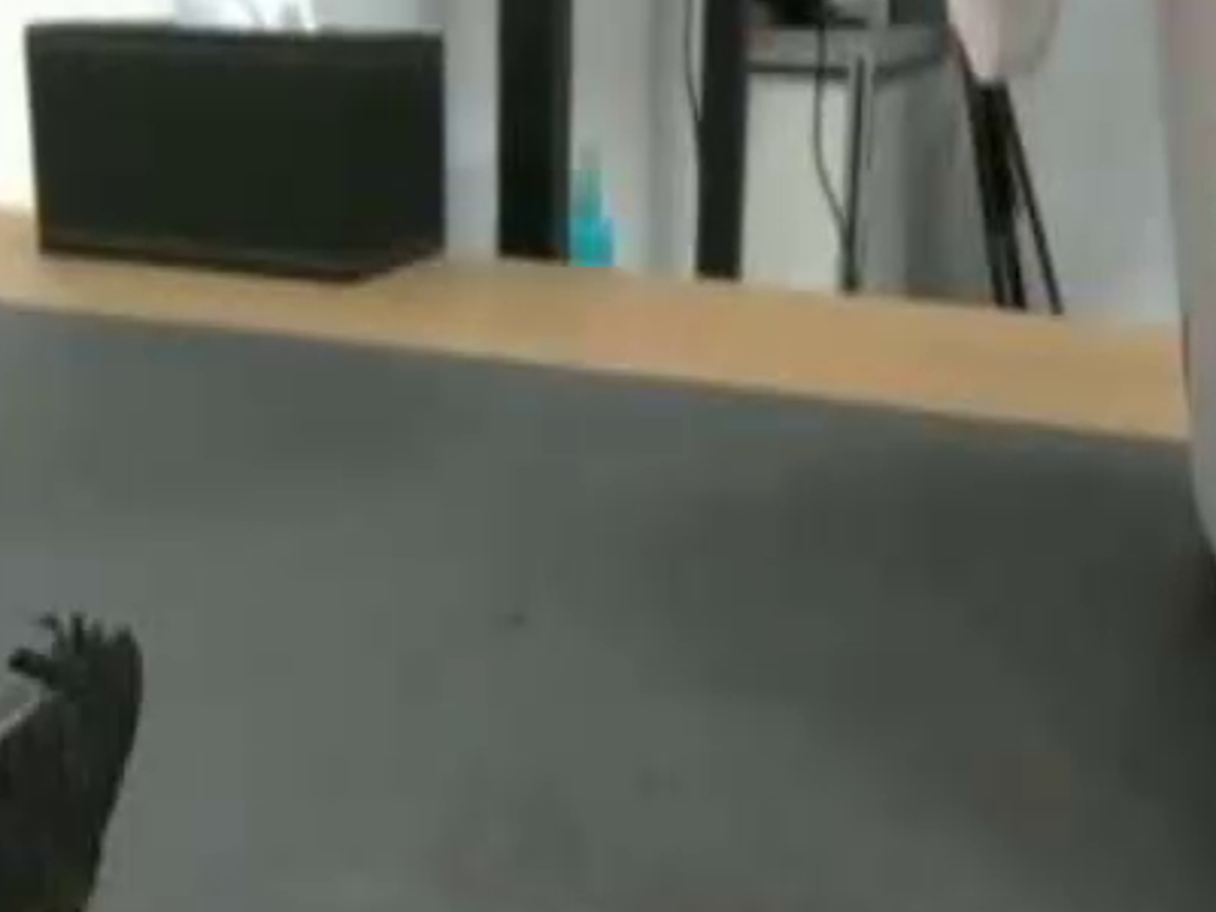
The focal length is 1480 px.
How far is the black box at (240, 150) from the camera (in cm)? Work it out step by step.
Actual span ≈ 23.0 cm
Opposite edges: (31, 143), (443, 157)
Span in pixels = √((443 - 31)² + (157 - 143)²) = 412 px
Depth = focal length · actual span / span in pixels = 1480 · 23.0 / 412 = 82.6 cm
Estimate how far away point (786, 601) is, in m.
0.426
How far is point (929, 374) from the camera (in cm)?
66.6
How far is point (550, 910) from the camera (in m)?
0.292
